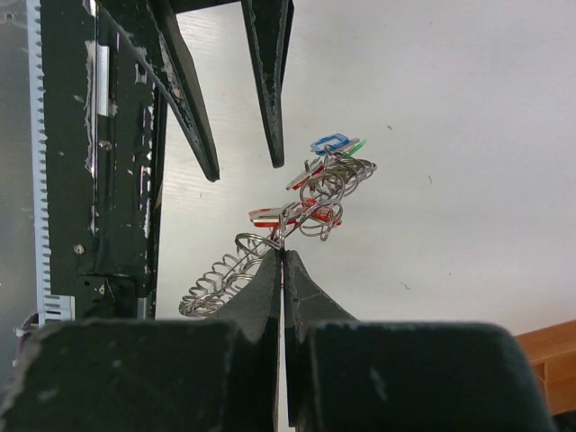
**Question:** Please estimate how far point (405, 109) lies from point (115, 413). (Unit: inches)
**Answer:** 16.3

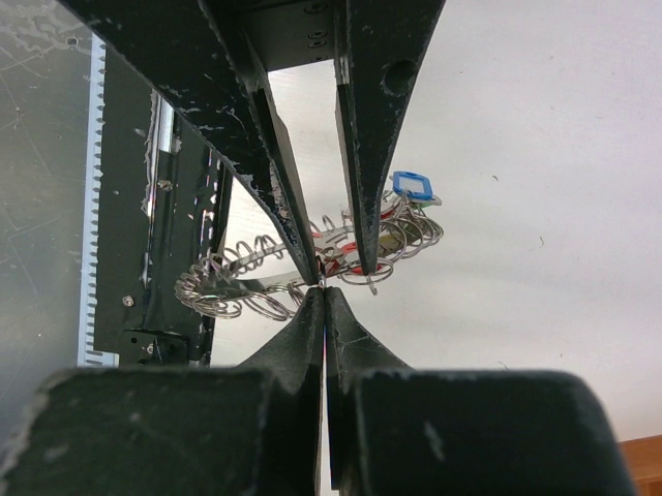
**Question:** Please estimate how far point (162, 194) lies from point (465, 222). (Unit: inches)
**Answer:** 11.6

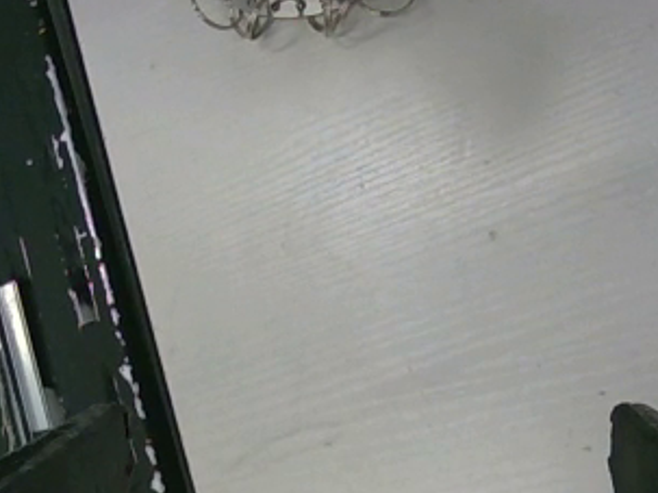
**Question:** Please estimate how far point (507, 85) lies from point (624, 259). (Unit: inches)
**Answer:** 3.1

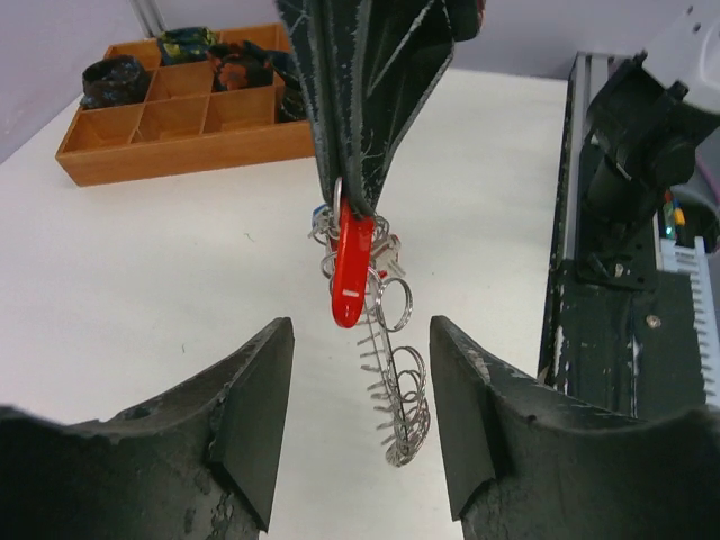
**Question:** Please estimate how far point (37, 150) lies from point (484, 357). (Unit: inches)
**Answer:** 27.9

